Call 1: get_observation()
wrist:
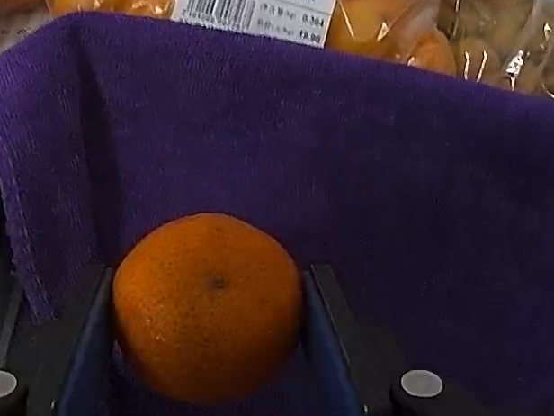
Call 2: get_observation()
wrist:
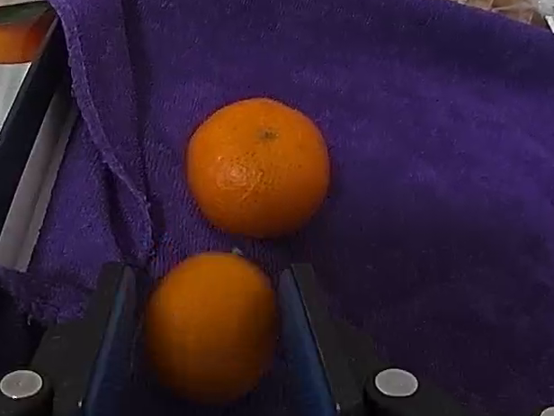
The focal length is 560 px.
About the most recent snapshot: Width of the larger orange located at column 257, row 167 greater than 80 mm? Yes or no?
No.
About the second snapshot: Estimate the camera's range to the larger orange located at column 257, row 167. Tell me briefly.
I'd say 146 mm.
